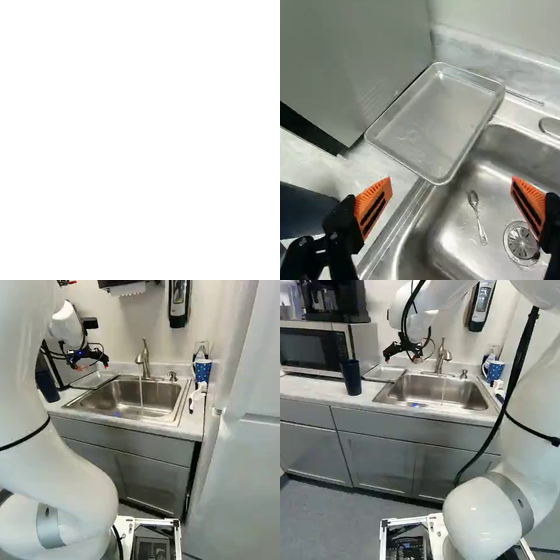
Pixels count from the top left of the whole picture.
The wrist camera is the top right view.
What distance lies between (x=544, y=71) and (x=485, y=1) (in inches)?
8.16

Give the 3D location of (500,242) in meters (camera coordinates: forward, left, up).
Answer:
(0.403, -0.240, -0.310)

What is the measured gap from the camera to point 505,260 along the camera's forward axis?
38.0 centimetres

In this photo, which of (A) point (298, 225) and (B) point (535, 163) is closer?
(A) point (298, 225)

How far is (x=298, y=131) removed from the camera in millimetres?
278

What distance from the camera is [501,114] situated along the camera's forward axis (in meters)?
0.367

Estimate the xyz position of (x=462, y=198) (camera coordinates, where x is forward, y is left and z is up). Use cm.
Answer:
(47.5, -13.8, -19.5)

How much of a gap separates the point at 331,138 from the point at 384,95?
5.61 inches

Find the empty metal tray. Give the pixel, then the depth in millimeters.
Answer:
[437, 123], 391 millimeters

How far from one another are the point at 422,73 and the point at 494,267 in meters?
0.598

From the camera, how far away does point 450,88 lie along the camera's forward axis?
1.451ft

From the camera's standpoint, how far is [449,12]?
390mm

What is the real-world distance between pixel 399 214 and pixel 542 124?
15.38 inches

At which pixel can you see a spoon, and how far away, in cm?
[478, 217], 44.6 cm

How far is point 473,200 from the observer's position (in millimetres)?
467

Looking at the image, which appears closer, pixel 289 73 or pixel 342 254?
pixel 342 254

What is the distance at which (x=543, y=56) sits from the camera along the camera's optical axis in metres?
0.310

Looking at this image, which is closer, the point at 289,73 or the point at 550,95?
the point at 289,73

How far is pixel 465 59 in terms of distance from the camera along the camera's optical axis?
1.401ft
